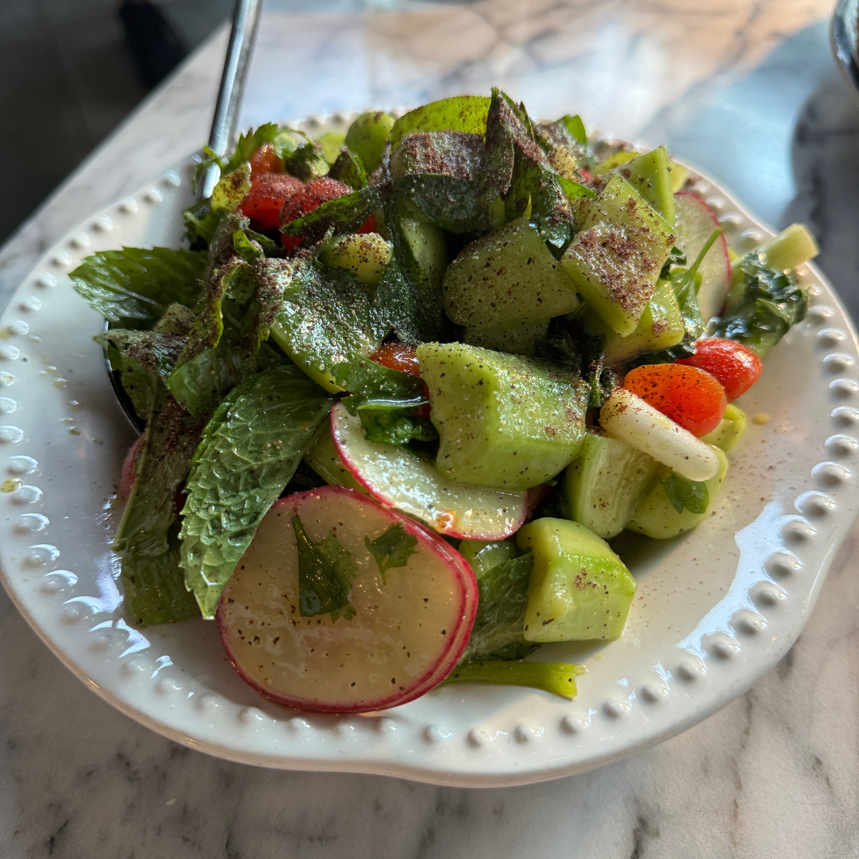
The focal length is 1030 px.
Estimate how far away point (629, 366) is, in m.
0.22
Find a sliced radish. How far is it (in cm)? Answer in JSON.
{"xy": [374, 620], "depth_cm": 18.5}
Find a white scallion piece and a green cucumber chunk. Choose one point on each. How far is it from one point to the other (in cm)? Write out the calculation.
White scallion piece: pixel (657, 436), depth ≈ 19.9 cm
Green cucumber chunk: pixel (501, 415), depth ≈ 18.6 cm
Gap across the image ≈ 3.1 cm
Depth gap = 19.9 - 18.6 = 1.3 cm
Straight-line distance = sqrt(gap across the image^2 + depth gap^2) = sqrt(3.1^2 + 1.3^2) = 3.4 cm
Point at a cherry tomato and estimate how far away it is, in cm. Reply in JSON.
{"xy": [680, 394], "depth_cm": 20.8}
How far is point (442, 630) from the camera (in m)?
0.18
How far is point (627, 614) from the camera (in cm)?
19.5
